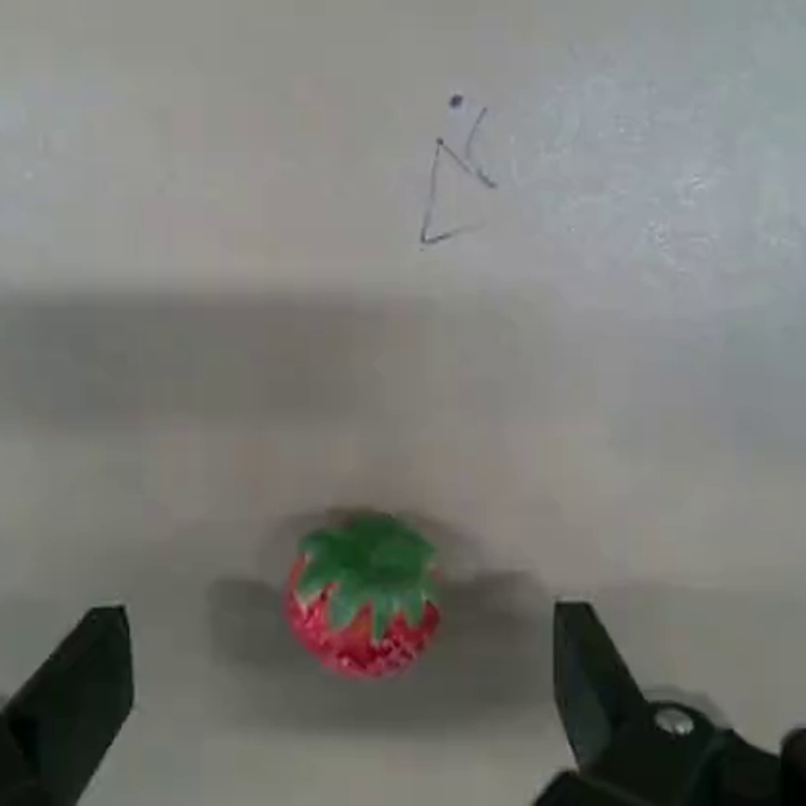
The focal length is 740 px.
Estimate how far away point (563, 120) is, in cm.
15.3
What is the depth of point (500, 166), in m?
0.154
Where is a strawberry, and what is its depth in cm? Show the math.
Position in the image: (362, 594)
Opposite edges: (353, 513), (367, 674)
Size in pixels = √((367 − 353)² + (674 − 513)²) = 162 px
True size ≈ 3.3 cm
Distance from the camera = focal length × true size ÷ size in pixels = 740 × 3.3 ÷ 162 = 15.1 cm
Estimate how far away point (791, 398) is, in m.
0.157
